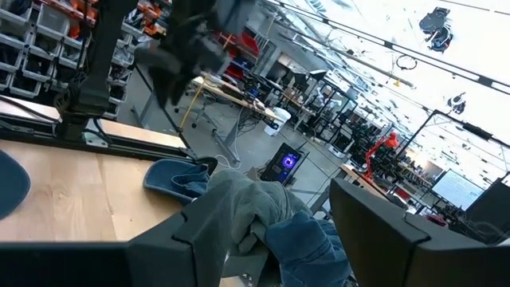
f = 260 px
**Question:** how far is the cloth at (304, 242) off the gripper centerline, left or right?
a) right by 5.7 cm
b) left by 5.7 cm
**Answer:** a)

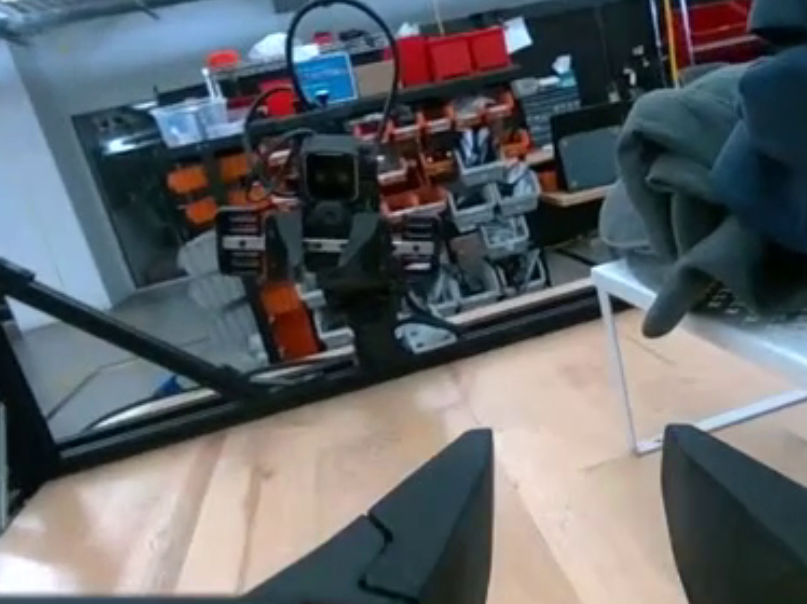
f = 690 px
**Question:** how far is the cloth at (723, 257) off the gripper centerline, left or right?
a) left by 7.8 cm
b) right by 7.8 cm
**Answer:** b)

